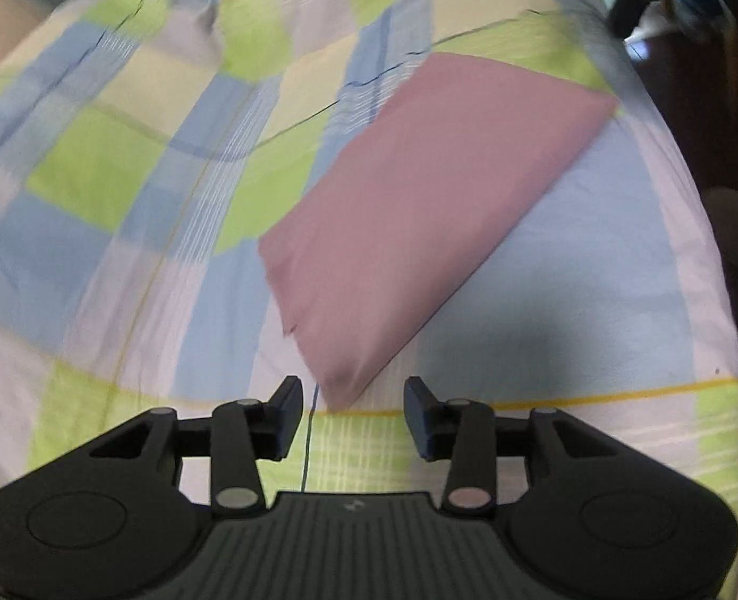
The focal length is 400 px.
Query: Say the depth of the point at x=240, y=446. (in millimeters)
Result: Maybe 79 mm.
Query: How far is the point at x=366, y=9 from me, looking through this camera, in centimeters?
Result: That's 45.6 cm.
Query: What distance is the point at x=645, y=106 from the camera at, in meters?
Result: 0.194 m, roughly.
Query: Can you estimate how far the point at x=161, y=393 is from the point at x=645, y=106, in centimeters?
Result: It comes to 48.4 cm.
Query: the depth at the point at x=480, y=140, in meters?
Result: Roughly 0.229 m from the viewpoint.
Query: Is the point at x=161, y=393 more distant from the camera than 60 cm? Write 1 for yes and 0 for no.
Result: 0
